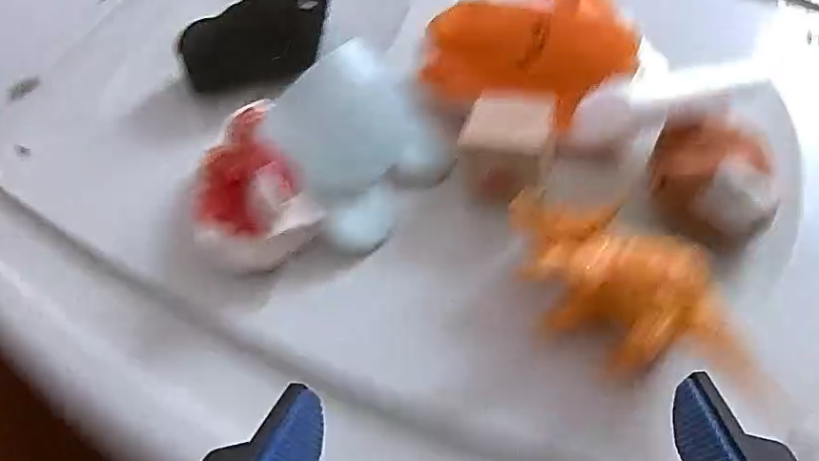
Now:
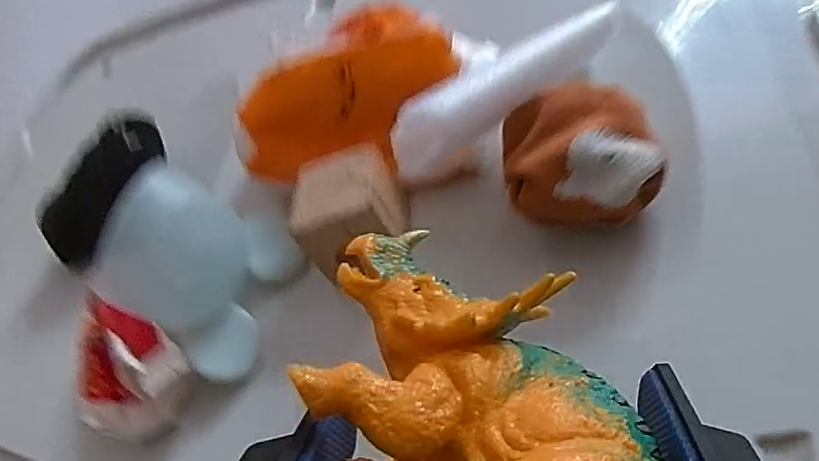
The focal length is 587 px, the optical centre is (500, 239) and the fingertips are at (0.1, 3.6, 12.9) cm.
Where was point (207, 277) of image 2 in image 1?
[371, 152]
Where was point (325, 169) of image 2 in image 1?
[504, 104]
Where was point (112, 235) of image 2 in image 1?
[287, 83]
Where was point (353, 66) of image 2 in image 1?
[549, 27]
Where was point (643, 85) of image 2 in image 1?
[768, 143]
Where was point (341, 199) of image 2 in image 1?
[516, 136]
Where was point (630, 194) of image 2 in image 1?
[743, 225]
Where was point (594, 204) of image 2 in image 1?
[714, 223]
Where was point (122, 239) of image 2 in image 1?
[301, 90]
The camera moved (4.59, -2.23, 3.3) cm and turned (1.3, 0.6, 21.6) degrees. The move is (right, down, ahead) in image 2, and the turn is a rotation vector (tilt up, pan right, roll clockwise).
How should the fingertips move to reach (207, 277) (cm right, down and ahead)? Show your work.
In image 1: (371, 152)
Lens distortion: too large to triangulate
Depth ≈ 20.4 cm
Right of the camera ≈ -11.2 cm
Down from the camera ≈ 1.5 cm
From the fingertips = (right, down, depth) - fingertips = (-11.2, 1.5, 20.4) - (0.1, 3.6, 12.9) = (-11.3, -2.1, 7.5) cm
Would closing now pinch that exact spot? no
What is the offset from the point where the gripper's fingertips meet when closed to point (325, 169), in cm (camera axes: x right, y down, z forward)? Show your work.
In image 1: (504, 104)
Lens distortion: small
Without the rotation = (504, 104) rotated by (-1.3, -0.6, -21.6) degrees = (451, 127)
Disparity in x = 451 - 325 = 126 px
Pixels from centre = 451 - 500 = -49 px
Depth = (focal length * move right - pixels from centre * move ahead) / disparity = (587 * 4.59 - (-49) * 3.3) / 126 = (2694.33 - (-161.7)) / 126 = 2856.03 / 126 = 22.7 cm
Right of the camera ≈ -7.0 cm
Down from the camera ≈ -2.8 cm
From the fingertips = (right, down, depth) - fingertips = (-7.0, -2.8, 22.7) - (0.1, 3.6, 12.9) = (-7.1, -6.4, 9.8) cm
Would closing now pinch that exact spot? no
